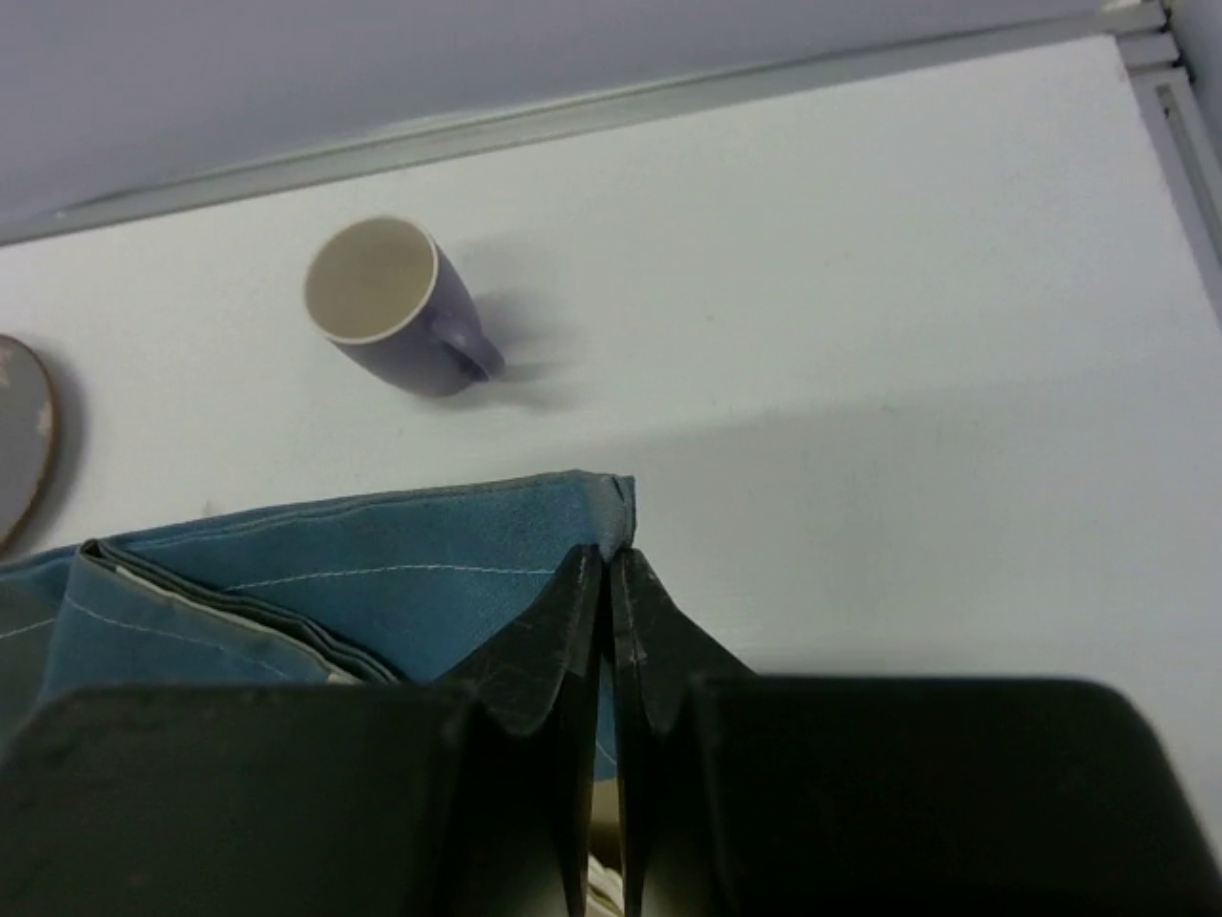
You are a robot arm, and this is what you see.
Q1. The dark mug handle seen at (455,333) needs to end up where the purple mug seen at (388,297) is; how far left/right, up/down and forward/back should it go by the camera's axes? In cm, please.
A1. Left 4.1 centimeters, up 2.4 centimeters and forward 1.9 centimeters

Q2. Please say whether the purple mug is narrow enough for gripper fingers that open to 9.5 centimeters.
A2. Yep

